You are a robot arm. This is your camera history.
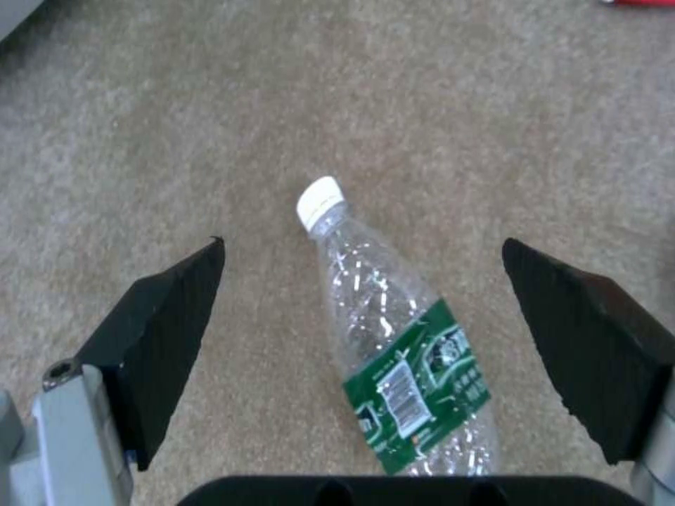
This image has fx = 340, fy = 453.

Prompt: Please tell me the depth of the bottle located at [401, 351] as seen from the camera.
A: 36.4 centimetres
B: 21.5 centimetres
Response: B

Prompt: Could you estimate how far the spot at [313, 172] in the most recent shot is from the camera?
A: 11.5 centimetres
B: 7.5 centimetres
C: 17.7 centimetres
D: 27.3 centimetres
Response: D

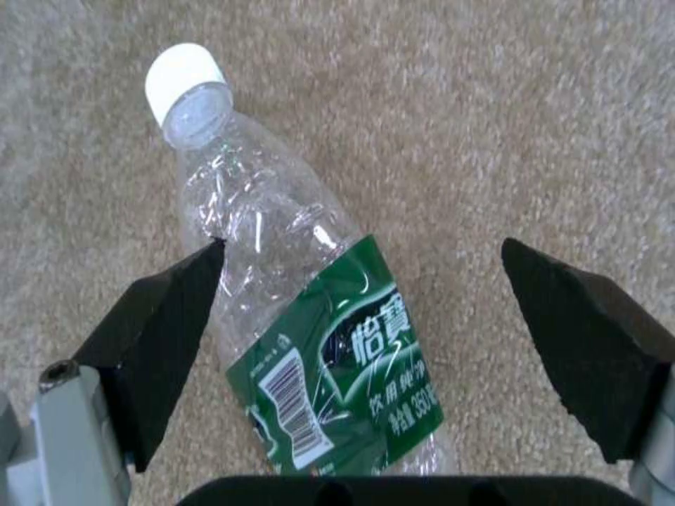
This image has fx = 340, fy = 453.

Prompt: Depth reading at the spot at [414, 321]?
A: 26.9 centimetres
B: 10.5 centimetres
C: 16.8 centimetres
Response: C

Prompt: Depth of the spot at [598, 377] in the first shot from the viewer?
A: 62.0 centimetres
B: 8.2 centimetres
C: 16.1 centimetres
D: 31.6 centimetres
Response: B

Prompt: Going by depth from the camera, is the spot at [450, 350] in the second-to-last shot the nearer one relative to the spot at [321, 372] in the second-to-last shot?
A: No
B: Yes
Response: B

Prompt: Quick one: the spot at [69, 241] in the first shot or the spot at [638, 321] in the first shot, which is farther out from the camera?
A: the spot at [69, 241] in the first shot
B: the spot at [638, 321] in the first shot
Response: A

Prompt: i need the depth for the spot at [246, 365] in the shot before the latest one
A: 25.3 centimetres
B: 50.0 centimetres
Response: A

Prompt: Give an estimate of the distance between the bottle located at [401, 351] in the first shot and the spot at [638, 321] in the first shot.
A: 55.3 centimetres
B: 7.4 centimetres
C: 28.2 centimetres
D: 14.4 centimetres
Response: D

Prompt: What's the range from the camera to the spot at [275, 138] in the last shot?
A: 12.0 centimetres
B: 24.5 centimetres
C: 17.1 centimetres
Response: C

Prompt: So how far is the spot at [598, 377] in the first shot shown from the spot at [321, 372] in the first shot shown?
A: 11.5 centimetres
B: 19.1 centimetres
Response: B

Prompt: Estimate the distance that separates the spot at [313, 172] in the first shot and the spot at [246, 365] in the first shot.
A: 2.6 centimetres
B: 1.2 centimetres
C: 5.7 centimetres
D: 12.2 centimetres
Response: D

